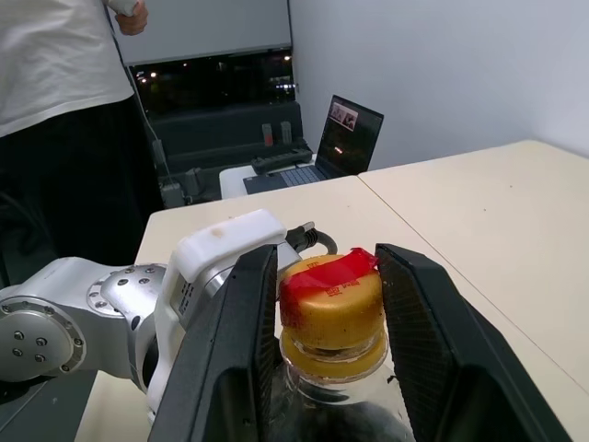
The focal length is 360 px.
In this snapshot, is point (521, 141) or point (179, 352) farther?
point (521, 141)

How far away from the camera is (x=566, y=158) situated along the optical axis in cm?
68.1

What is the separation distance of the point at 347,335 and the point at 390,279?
1.9cm

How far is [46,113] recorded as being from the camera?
76.7cm

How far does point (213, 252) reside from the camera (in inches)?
4.86

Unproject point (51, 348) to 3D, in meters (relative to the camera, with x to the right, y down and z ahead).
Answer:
(-0.141, 0.075, 0.210)

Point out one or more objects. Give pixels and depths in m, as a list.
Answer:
- yellow cap [330,299]: 0.091 m
- white shirt [55,55]: 0.759 m
- laptop [346,134]: 1.021 m

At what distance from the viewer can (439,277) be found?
0.247 feet

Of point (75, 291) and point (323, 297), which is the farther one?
point (75, 291)

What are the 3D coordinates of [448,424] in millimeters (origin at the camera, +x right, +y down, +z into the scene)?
(28, 37, 66)

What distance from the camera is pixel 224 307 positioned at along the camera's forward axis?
70mm

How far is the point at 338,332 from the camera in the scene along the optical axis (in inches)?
3.56

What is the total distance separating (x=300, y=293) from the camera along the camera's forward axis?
0.308 feet

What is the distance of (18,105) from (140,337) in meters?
0.81

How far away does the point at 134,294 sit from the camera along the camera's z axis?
20.7 cm

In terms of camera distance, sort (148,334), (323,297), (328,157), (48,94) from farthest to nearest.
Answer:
(328,157)
(48,94)
(148,334)
(323,297)

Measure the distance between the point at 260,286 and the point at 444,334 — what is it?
1.40 inches
